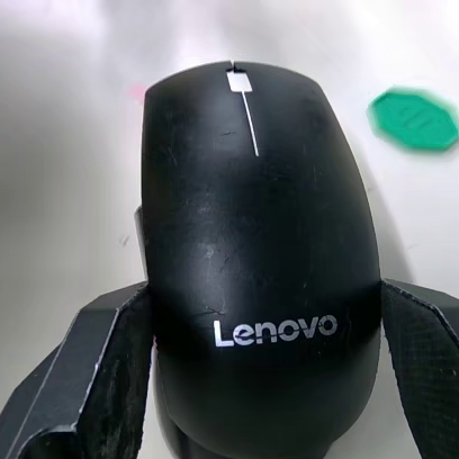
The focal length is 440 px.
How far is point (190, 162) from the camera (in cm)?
10.0
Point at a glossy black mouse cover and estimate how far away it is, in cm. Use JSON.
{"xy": [258, 227], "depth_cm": 9.1}
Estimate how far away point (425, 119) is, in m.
0.22
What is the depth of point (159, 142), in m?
0.11
